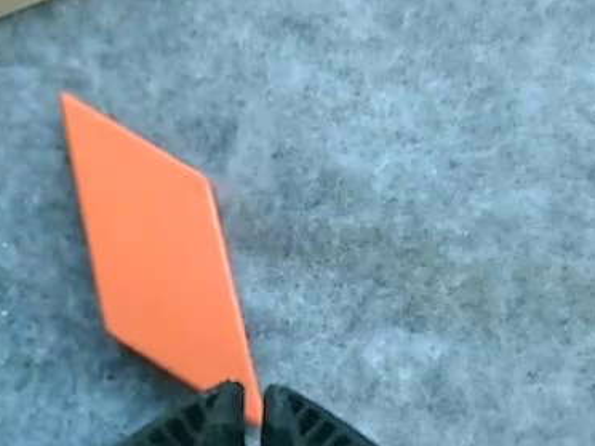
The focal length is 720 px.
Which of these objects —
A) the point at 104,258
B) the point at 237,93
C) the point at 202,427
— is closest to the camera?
the point at 202,427

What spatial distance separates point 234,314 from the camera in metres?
0.134

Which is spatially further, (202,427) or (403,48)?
(403,48)

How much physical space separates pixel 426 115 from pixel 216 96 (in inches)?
1.79

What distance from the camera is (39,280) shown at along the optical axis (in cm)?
14.2

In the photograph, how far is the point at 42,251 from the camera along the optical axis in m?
0.143

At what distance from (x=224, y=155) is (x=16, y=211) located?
0.142 ft

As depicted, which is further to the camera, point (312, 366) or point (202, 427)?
point (312, 366)

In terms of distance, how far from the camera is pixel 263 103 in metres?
0.156

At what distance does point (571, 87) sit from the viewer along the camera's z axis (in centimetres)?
16.5

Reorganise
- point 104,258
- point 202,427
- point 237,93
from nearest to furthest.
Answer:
point 202,427
point 104,258
point 237,93

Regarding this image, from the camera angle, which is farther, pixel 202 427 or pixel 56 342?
pixel 56 342

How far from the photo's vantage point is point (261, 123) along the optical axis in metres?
0.154

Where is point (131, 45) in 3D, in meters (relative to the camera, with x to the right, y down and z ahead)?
(-0.035, -0.038, 0.156)

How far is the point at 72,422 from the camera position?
135 mm

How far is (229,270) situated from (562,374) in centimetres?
7.1

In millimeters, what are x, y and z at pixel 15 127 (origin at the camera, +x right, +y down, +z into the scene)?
(-58, -20, 149)

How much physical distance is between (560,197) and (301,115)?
0.192 ft

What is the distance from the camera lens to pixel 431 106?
0.160 m

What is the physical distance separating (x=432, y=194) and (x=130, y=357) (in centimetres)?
7.1

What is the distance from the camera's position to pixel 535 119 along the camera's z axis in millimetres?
162

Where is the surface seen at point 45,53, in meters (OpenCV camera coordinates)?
(-0.053, -0.036, 0.154)
